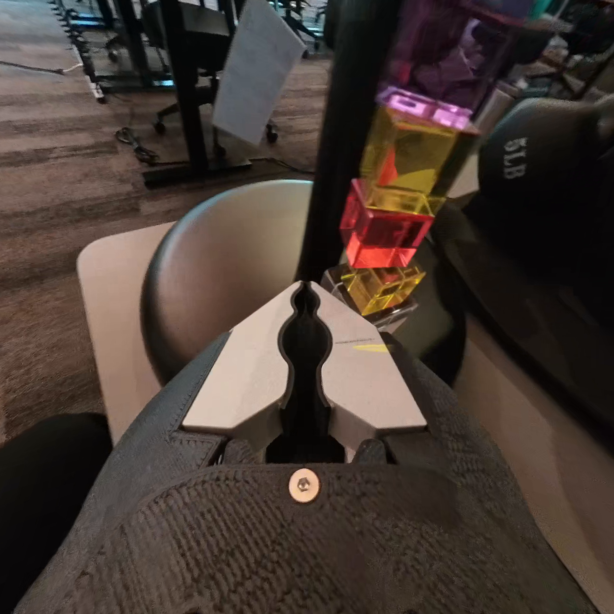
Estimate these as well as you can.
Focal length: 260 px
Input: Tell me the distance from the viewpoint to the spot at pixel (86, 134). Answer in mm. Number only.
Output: 1408
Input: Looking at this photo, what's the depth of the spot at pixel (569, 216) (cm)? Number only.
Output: 22.9
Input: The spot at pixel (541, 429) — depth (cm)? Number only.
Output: 18.5
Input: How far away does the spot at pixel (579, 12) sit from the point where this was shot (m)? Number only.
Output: 2.495
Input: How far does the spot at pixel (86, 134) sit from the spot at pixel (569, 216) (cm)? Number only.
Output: 204.9
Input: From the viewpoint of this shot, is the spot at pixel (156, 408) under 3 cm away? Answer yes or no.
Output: No.
